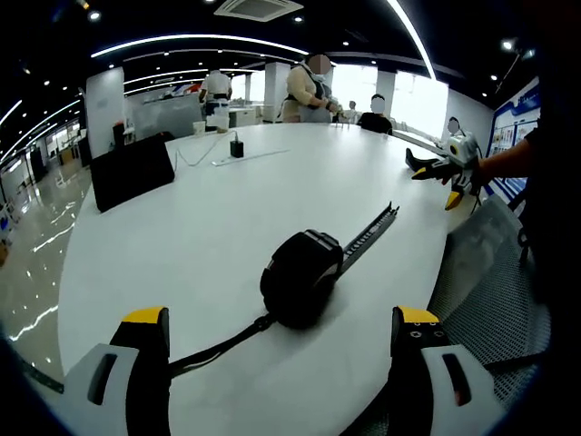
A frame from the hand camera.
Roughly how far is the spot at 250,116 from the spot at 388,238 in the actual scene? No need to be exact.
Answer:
389 centimetres
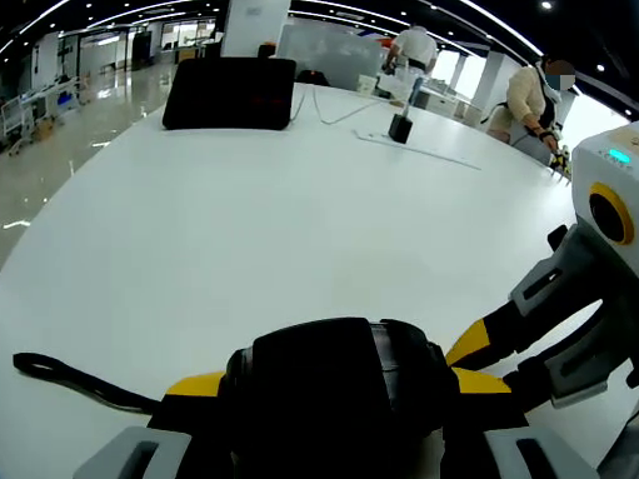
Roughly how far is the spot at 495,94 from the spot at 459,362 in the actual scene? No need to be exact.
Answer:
657 centimetres
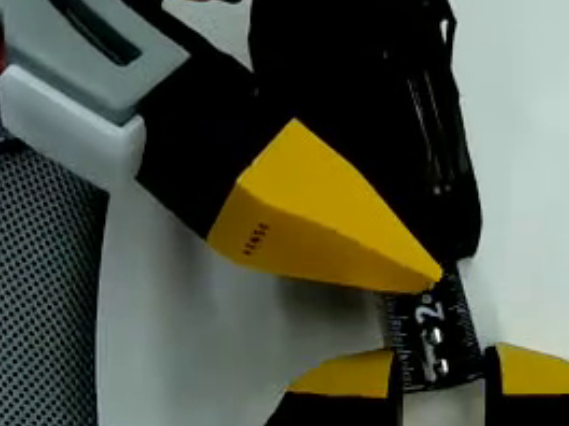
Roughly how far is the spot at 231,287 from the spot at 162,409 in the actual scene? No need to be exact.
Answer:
6 centimetres
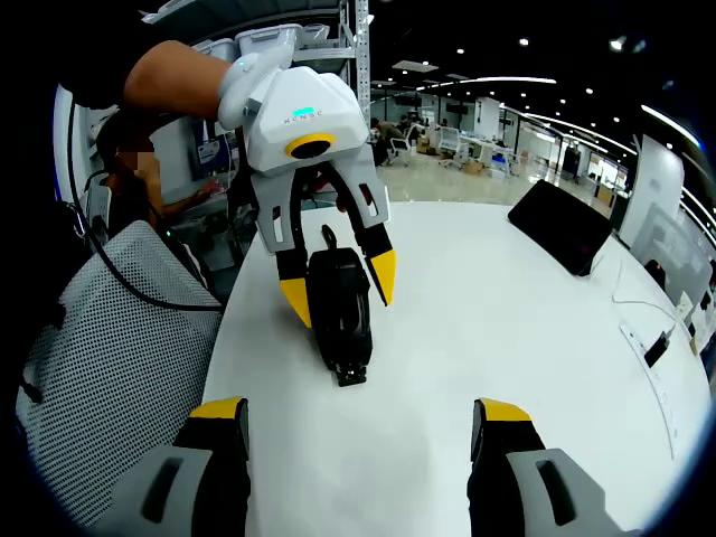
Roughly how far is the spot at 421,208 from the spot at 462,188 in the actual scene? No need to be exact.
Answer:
252 centimetres
